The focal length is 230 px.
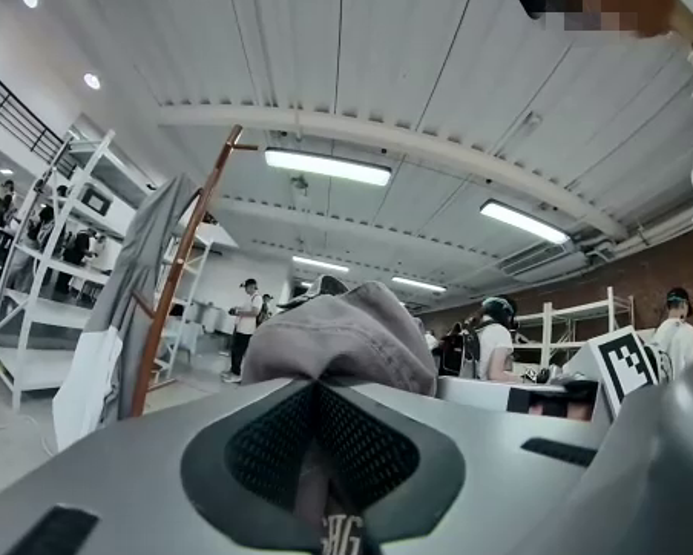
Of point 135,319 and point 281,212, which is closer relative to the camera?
point 135,319

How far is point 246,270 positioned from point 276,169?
3.217 metres

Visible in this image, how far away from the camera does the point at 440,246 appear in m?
3.955

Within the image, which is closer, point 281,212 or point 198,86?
point 198,86

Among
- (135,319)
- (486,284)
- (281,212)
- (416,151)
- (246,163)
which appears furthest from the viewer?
(486,284)

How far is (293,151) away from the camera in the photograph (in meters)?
1.879

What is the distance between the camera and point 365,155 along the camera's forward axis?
2.275 m

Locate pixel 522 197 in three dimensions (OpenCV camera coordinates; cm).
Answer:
(205.2, -87.8, 232.1)

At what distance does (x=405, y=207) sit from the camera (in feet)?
10.177

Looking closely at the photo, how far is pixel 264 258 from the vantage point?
5.066 metres

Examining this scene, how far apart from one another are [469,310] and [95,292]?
8.514 meters

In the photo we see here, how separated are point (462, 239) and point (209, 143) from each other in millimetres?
3970

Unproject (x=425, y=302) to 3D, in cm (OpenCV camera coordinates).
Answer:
(216.7, 70.2, 633.8)

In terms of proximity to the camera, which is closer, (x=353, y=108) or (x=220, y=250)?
(x=353, y=108)

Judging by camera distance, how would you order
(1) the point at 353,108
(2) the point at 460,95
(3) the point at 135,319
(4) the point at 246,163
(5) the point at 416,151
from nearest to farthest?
(3) the point at 135,319 < (2) the point at 460,95 < (1) the point at 353,108 < (5) the point at 416,151 < (4) the point at 246,163

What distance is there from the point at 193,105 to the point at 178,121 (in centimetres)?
23.9

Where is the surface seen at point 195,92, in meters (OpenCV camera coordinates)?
(-1.399, -1.780, 1.534)

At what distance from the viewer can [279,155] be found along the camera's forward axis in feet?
6.185

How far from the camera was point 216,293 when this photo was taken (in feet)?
16.815

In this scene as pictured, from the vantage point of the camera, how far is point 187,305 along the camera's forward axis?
2550 mm

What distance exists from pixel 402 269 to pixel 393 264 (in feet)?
0.847

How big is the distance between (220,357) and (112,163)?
440.3 cm

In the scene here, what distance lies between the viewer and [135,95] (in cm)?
135.6
